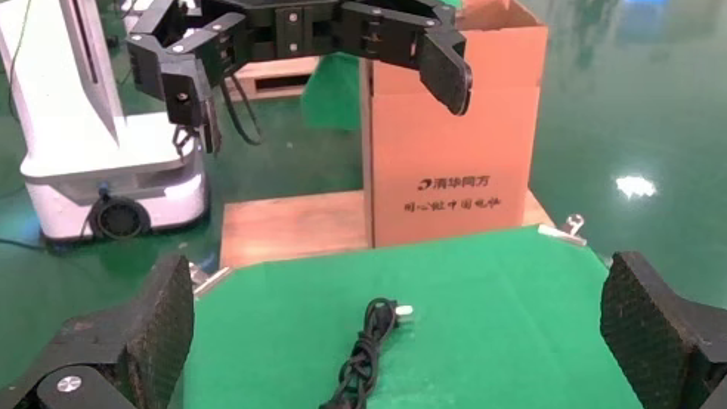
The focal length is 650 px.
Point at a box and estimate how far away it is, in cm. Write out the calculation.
Location: (445, 160)
Edges: (362, 122), (535, 118)
Size in the image = sqrt((535 - 362)^2 + (122 - 118)^2) = 173 px
Physical size: about 38.7 cm
Depth = focal length * physical size / size in the image = 650 * 38.7 / 173 = 145.4 cm
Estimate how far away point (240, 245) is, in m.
2.085
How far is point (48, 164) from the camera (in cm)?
204.1
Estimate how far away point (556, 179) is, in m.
2.127
